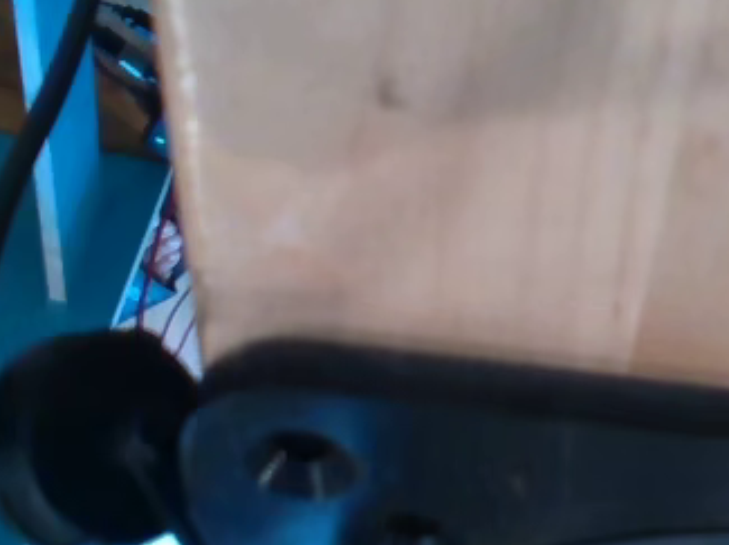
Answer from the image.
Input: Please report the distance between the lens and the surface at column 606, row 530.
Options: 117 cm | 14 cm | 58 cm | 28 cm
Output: 14 cm
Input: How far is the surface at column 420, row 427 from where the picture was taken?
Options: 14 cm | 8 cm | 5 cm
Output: 14 cm
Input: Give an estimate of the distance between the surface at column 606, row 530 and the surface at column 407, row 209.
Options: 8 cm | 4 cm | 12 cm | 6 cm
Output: 4 cm
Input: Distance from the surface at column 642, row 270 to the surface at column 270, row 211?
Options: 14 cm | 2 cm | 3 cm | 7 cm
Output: 3 cm
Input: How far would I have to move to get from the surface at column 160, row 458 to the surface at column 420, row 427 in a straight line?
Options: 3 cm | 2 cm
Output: 3 cm
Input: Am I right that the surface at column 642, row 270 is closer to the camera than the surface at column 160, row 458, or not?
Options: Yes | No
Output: Yes
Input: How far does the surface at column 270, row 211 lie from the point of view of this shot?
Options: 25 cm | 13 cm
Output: 13 cm
